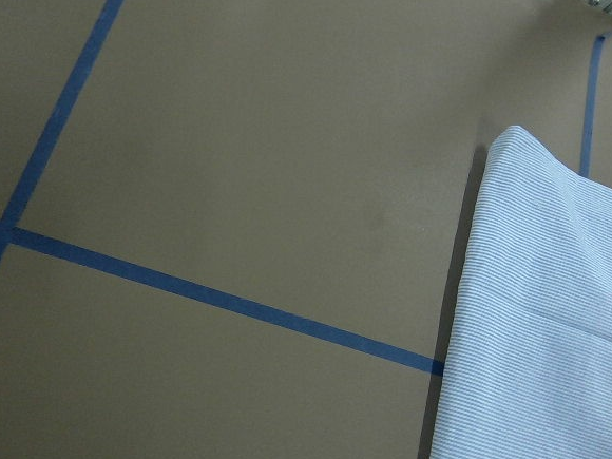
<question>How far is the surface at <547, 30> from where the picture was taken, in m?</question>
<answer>around 0.452 metres</answer>
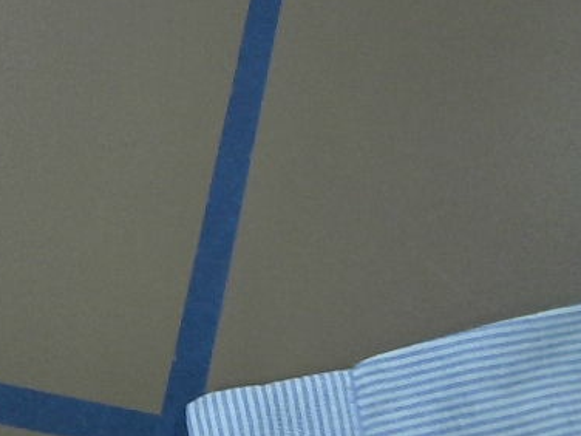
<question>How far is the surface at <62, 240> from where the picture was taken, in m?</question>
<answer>around 0.194 metres</answer>
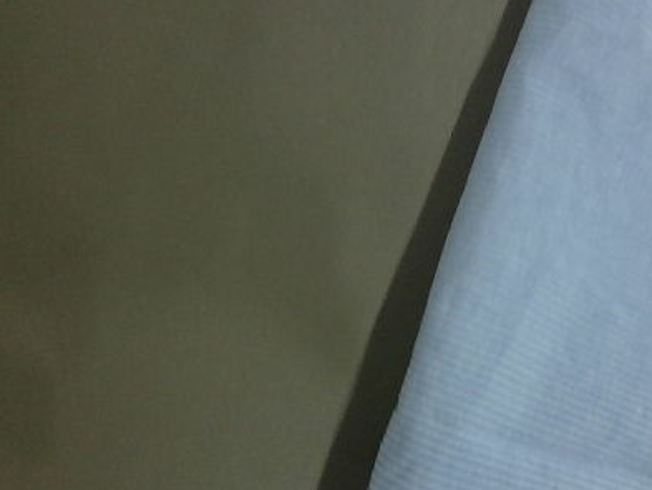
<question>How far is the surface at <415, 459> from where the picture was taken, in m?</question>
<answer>around 0.207 metres</answer>
